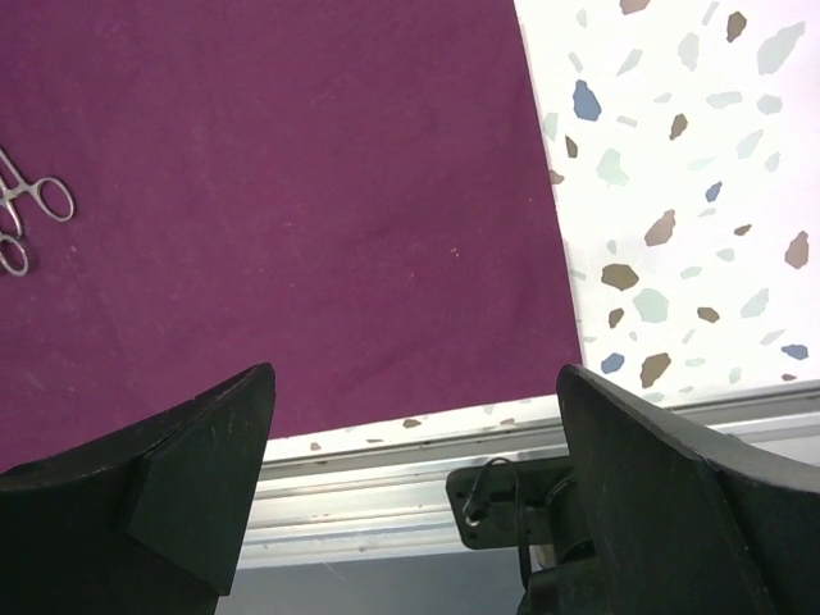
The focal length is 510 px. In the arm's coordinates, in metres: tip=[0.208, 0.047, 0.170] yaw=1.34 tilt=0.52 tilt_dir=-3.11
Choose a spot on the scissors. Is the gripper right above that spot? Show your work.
Scissors: pixel (35, 188)
Where the gripper would land: (460, 246)
Gap right in the picture ≈ -0.273 m
Gap up in the picture ≈ 0.030 m
Picture right, in the arm's axes = (cos(yaw), sin(yaw)) = (cos(1.34), sin(1.34)) = (0.229, 0.973)
Picture up, in the arm's axes = (-sin(yaw), cos(yaw)) = (-0.973, 0.229)
Move = gap right * picture right + gap up * picture up = -0.273 * (0.229, 0.973) + 0.030 * (-0.973, 0.229) = (-0.092, -0.259) m
Target = tip + move = (0.208, 0.047) + (-0.092, -0.259) = (0.116, -0.212) m
Distance to move = sqrt((-0.092)^2 + (-0.259)^2) = 0.275 m
Lined up (within 0.02 m)? 0.275 >= 0.02, so no
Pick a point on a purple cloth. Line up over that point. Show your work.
Purple cloth: pixel (309, 182)
Where the gripper would land: (460, 246)
Gap right in the picture ≈ -0.089 m
Gap up in the picture ≈ 0.035 m
Picture right, in the arm's axes = (cos(yaw), sin(yaw)) = (cos(1.34), sin(1.34)) = (0.229, 0.973)
Picture up, in the arm's axes = (-sin(yaw), cos(yaw)) = (-0.973, 0.229)
Move = gap right * picture right + gap up * picture up = -0.089 * (0.229, 0.973) + 0.035 * (-0.973, 0.229) = (-0.054, -0.079) m
Target = tip + move = (0.208, 0.047) + (-0.054, -0.079) = (0.154, -0.032) m
Distance to move = sqrt((-0.054)^2 + (-0.079)^2) = 0.096 m
Lined up to begin with (within 0.02 m)? 0.096 >= 0.02, so no
